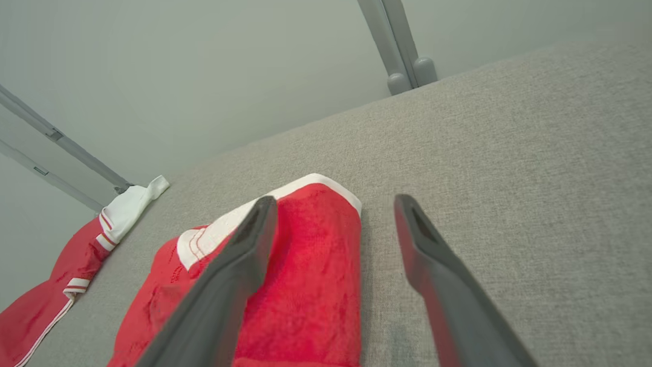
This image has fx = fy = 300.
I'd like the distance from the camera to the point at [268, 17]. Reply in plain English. The depth is 54.5 cm.
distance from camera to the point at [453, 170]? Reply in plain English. It's about 21.2 cm away.
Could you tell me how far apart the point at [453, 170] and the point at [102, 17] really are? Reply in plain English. Just about 73.2 cm.
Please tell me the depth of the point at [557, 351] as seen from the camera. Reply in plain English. Roughly 12.5 cm from the viewpoint.
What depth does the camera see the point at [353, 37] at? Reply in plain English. Its depth is about 55.1 cm.
